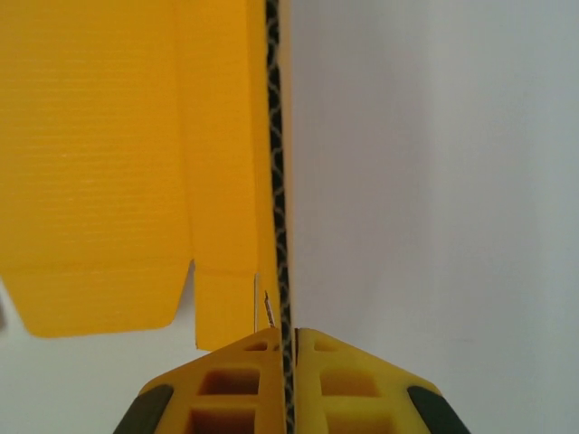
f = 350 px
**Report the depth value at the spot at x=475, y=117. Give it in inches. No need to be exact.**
10

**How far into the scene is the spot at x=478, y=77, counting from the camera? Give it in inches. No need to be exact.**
9

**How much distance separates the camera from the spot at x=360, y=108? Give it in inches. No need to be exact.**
9

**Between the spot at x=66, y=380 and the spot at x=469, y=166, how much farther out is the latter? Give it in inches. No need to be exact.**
2

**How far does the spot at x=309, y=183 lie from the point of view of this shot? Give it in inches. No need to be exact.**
9

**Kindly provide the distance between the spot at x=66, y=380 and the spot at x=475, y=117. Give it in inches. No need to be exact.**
12

